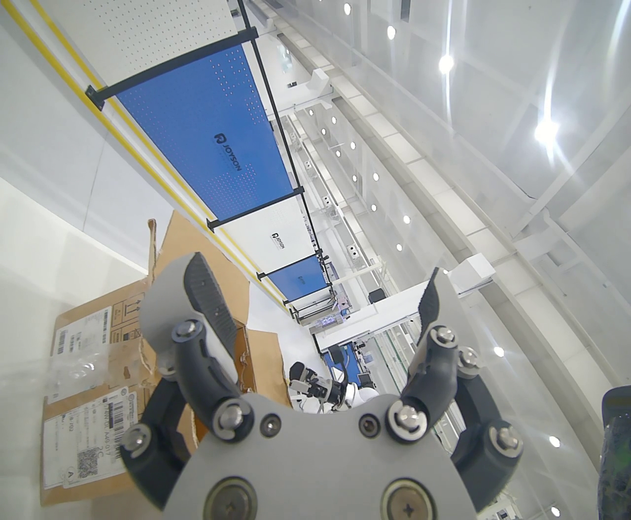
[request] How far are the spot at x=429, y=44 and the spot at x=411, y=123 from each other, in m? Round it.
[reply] 1.63 meters
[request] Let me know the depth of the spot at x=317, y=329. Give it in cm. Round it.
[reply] 582 centimeters
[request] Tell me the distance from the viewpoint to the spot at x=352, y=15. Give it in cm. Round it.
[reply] 594 centimeters
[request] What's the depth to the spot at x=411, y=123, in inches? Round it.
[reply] 226 inches
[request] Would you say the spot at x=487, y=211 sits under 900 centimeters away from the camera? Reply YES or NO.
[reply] YES
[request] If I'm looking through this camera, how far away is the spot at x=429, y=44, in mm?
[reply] 4382 millimeters
